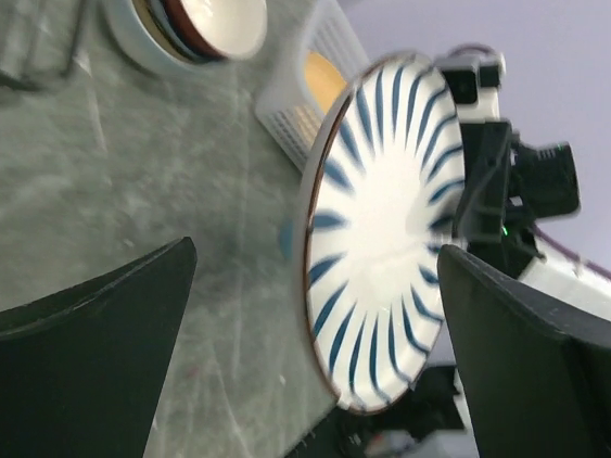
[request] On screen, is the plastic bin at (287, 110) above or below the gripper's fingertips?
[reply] In the 2D image, the plastic bin at (287, 110) is above the gripper's fingertips.
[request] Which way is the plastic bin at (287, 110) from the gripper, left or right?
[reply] I'd say left.
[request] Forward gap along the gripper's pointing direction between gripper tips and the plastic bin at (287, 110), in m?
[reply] About 0.345 meters.
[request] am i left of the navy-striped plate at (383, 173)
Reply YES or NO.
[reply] YES.
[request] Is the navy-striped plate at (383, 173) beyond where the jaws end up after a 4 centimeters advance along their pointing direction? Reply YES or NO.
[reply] YES.
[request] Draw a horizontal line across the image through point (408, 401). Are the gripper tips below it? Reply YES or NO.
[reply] NO.
